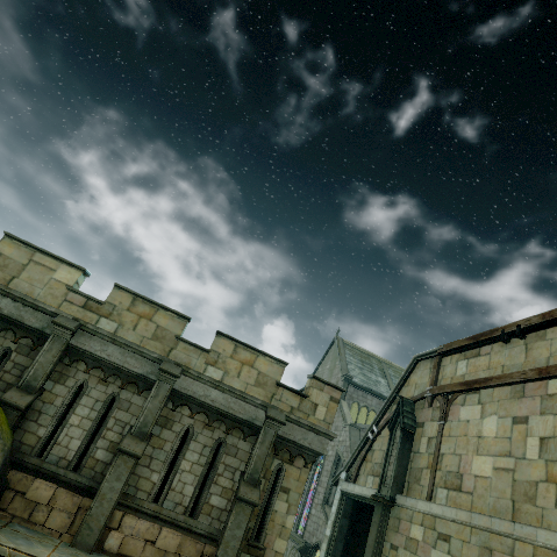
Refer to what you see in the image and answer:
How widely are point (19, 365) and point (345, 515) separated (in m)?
14.7

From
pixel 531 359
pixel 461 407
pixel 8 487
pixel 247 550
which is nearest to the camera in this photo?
pixel 8 487

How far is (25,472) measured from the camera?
9.15 metres

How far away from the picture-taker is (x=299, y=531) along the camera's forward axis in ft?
97.2

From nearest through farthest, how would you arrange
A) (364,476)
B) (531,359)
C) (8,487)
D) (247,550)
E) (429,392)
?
1. (8,487)
2. (247,550)
3. (531,359)
4. (429,392)
5. (364,476)

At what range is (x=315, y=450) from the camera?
11.4m

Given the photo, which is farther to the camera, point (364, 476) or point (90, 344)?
point (364, 476)

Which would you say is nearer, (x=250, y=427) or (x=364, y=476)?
(x=250, y=427)

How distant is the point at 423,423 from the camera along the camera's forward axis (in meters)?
14.2

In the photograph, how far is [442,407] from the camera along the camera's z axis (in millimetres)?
13595

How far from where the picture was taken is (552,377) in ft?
33.2

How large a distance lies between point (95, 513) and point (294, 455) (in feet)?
18.6

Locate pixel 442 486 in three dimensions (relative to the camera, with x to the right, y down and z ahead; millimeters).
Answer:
(5366, 6884, 11783)

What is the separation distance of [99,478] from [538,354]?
1304cm

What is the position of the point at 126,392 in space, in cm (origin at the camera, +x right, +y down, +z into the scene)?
(-449, 341, 1064)

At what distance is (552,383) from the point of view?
1015cm

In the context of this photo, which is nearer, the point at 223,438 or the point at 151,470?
the point at 151,470

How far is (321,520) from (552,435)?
22.7 metres

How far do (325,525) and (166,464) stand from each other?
21.3m

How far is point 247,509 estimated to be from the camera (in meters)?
9.90

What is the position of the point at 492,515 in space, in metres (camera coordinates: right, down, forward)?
(5.81, 6.49, 9.73)

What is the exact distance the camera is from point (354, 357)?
4110 centimetres

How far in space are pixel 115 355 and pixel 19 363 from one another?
2.53 m
